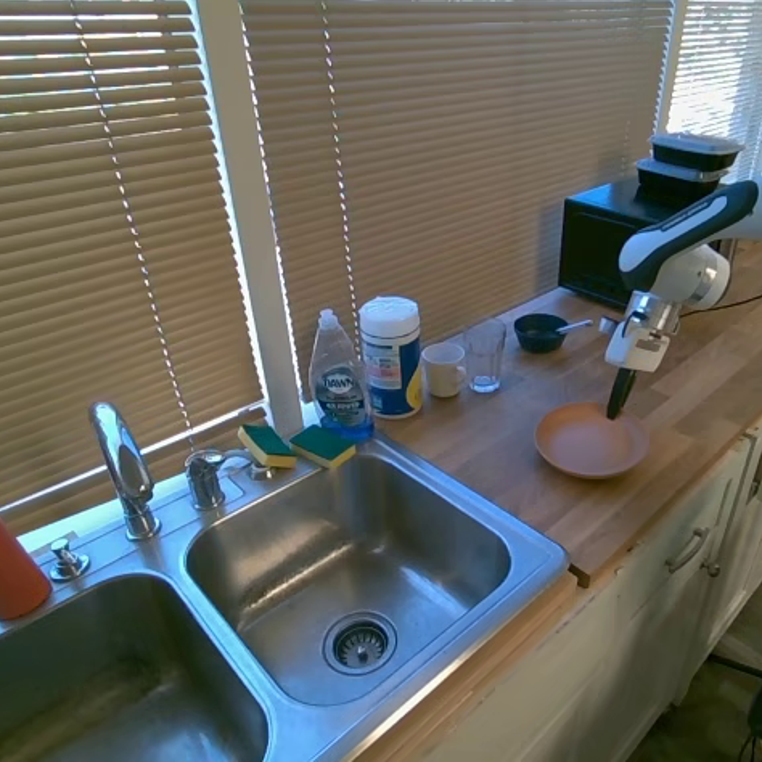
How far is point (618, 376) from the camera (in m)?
1.142
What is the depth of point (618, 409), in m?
1.151
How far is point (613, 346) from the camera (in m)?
1.067
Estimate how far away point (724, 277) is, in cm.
99.5
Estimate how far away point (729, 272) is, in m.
0.998
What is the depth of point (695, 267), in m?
0.982
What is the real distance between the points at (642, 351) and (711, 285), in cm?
17.2
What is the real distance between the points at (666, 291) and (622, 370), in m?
0.182
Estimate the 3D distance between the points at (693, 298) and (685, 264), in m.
0.061
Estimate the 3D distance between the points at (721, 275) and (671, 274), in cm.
8.4
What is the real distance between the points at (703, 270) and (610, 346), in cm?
18.4
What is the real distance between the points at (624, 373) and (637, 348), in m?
0.059
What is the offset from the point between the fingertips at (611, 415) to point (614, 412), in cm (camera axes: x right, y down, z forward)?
0.2, -0.7, -1.3
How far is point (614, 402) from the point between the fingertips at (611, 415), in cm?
2.8
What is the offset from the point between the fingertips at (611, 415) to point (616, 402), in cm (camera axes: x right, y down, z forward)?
0.4, -2.4, -1.7
